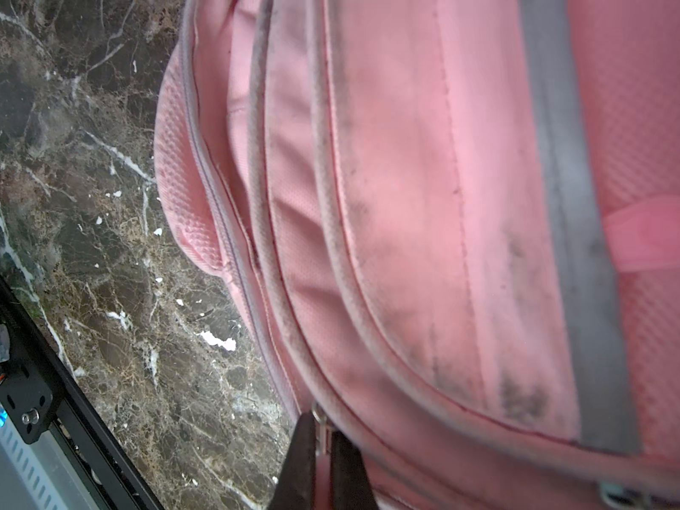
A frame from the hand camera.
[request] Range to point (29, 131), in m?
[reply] 0.262 metres
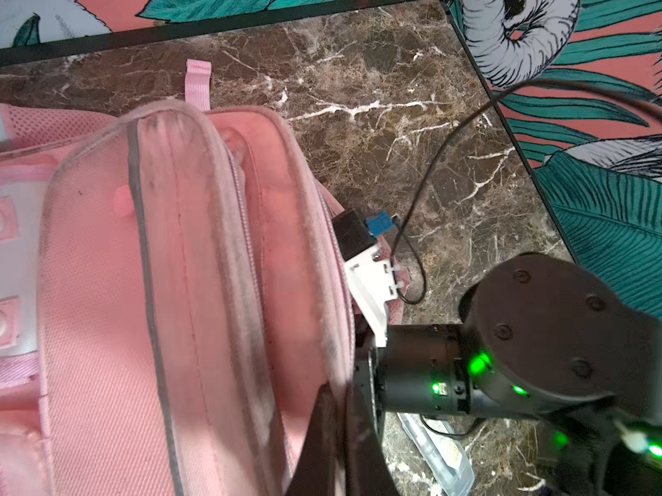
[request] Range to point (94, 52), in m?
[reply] 0.304 metres
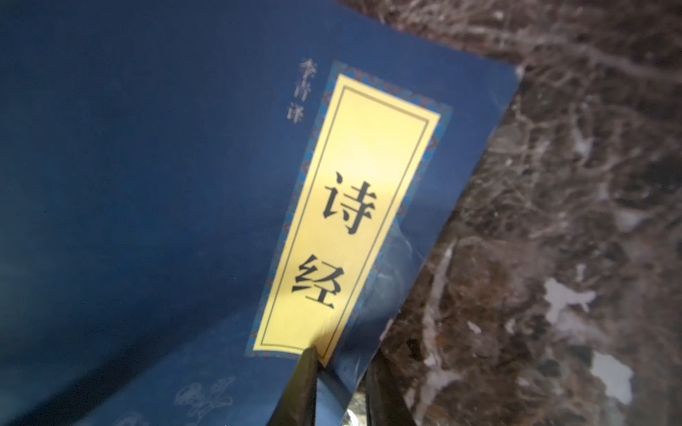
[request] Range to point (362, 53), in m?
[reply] 0.069 metres
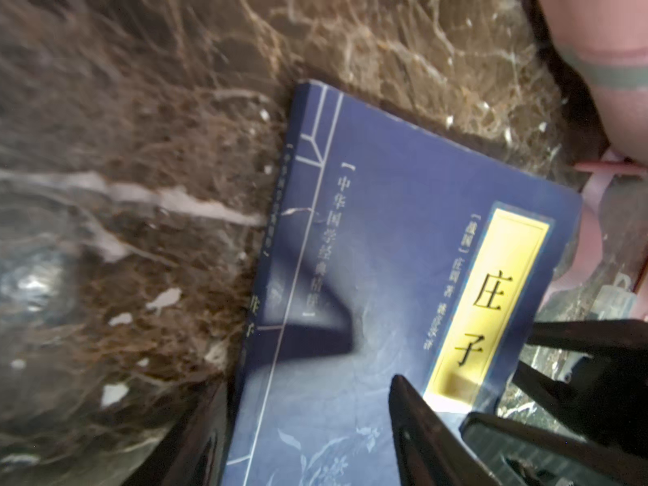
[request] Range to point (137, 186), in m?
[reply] 0.065 metres
